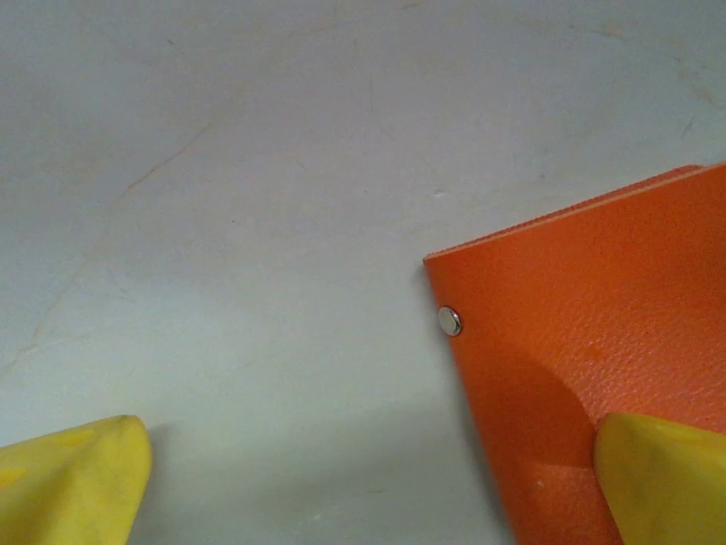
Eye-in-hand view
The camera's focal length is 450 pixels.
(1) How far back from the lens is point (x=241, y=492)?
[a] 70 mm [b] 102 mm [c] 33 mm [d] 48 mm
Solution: [b]
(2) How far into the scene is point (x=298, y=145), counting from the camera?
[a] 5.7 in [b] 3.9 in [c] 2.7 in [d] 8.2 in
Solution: [b]
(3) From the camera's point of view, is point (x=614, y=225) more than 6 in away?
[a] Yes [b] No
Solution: [b]
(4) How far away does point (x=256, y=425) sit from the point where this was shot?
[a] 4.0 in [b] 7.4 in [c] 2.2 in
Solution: [a]
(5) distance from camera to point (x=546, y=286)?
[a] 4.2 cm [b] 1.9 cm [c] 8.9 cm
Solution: [c]
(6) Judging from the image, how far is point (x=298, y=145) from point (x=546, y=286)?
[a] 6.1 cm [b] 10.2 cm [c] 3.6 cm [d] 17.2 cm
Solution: [a]
